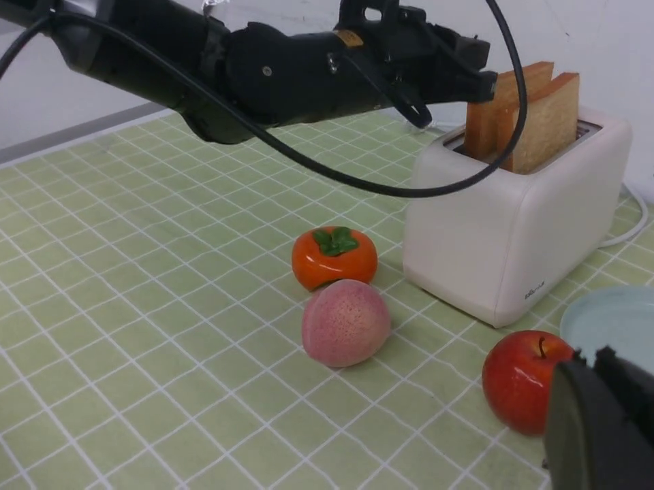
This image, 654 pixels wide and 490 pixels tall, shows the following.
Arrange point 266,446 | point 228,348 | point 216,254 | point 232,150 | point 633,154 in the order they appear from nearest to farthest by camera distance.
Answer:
point 266,446 → point 228,348 → point 216,254 → point 633,154 → point 232,150

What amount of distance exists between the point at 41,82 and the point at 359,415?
3.418ft

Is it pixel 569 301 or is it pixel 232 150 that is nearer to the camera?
pixel 569 301

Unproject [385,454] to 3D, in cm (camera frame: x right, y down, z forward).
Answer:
(4.5, 16.3, 47.6)

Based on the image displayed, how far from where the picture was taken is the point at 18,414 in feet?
1.710

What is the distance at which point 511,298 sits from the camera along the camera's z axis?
545mm

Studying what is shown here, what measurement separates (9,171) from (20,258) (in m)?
0.237

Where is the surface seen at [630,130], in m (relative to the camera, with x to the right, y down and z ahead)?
(0.291, -0.110, 0.588)

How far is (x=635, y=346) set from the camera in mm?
559

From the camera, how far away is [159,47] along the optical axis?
1.215 feet

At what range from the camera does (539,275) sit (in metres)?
0.561

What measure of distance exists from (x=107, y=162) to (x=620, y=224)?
0.697 meters

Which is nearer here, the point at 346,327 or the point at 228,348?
the point at 346,327

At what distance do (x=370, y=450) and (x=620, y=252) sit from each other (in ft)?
1.298

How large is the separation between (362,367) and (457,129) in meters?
0.240

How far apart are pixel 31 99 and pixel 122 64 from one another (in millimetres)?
918

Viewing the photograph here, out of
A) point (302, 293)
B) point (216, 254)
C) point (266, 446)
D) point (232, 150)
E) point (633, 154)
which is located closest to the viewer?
point (266, 446)

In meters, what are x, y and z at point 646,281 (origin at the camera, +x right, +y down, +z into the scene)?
(0.339, 0.039, 0.646)

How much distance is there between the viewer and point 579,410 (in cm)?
9.0

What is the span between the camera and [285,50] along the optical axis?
1.287ft

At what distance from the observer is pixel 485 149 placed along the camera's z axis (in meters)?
0.533

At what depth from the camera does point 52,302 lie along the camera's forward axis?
25.36 inches

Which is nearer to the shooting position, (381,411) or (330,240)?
(381,411)
